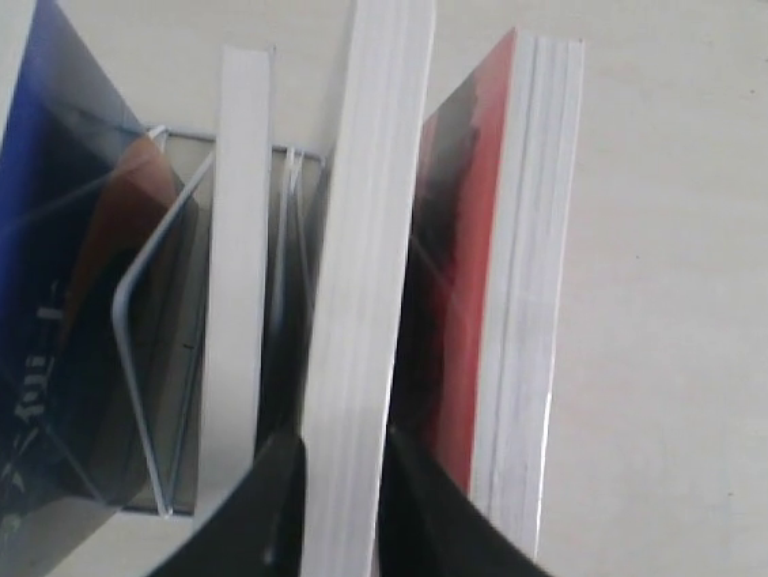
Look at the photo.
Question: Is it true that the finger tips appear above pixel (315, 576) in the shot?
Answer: yes

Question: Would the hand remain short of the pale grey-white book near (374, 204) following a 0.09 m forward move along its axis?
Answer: no

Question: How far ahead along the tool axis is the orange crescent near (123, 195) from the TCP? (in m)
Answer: 0.110

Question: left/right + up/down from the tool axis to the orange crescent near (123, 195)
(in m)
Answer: 0.070 to the left / 0.028 up

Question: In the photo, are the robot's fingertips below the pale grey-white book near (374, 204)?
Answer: yes

